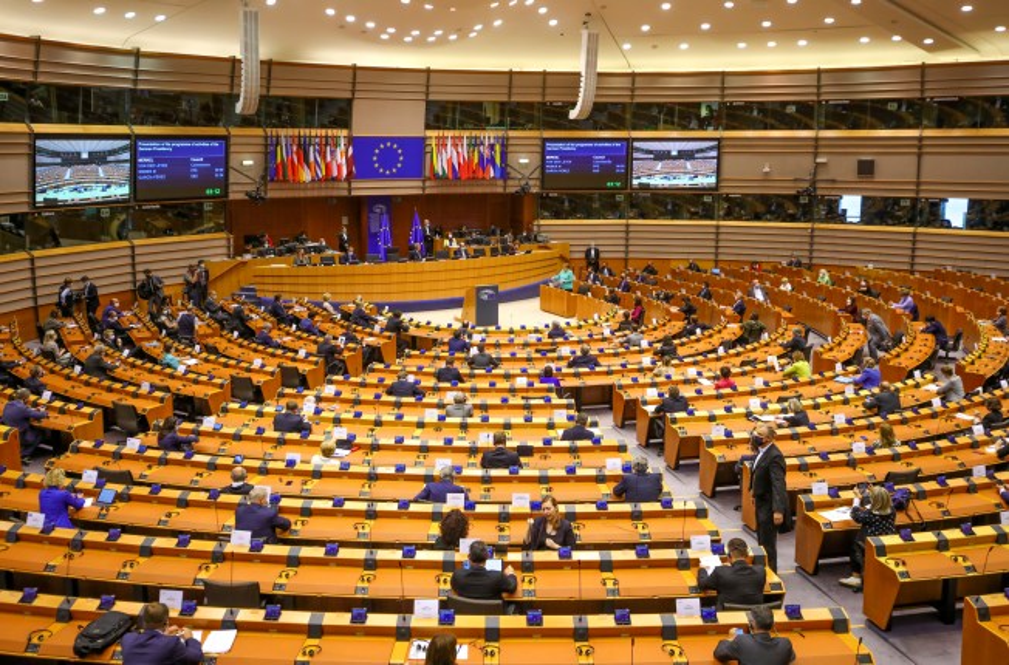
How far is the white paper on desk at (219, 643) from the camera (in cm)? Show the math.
Endpoints: (203, 642), (234, 641)
True span ≈ 25.3 cm
Span in pixels = √((234 - 203)² + (642 - 641)²) = 31 px
Focal length ≈ 920 px
Depth = focal length × true span / span in pixels = 920 × 25.3 / 31 = 750.8 cm
